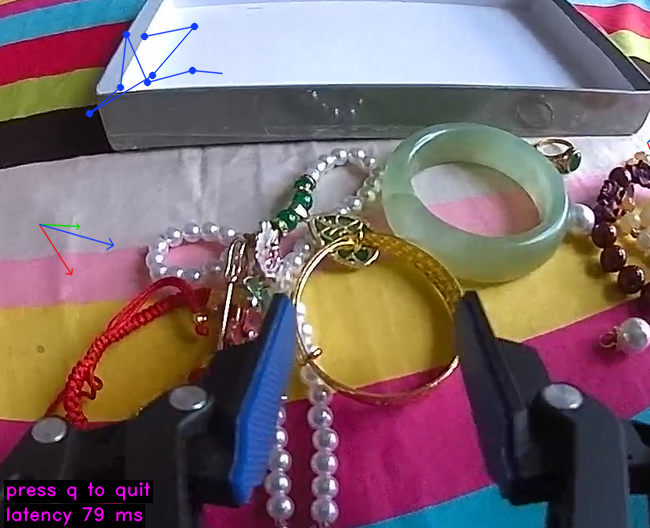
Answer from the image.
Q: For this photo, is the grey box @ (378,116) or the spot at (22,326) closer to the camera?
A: the spot at (22,326)
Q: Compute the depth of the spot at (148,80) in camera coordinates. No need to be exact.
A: around 246 millimeters
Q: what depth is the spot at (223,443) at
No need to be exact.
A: around 78 millimeters
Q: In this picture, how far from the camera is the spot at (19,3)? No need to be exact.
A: around 345 millimeters
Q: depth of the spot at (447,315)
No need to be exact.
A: around 168 millimeters
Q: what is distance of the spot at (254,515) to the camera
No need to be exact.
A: around 127 millimeters
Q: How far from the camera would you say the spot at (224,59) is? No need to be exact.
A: around 265 millimeters
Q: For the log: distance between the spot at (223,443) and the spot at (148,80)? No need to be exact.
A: around 229 millimeters
